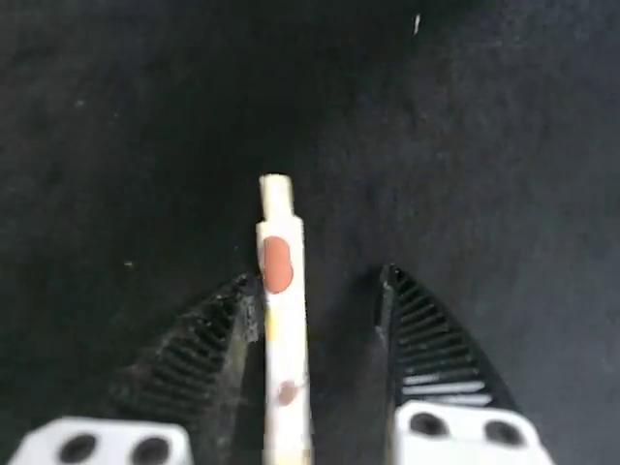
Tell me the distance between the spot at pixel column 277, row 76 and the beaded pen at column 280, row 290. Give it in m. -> Just about 0.062 m.
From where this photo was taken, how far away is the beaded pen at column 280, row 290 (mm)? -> Roughly 130 mm.
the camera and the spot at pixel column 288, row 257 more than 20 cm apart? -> No
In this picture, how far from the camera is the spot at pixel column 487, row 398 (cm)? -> The camera is 8.8 cm from the spot at pixel column 487, row 398.
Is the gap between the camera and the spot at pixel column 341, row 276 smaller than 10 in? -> Yes
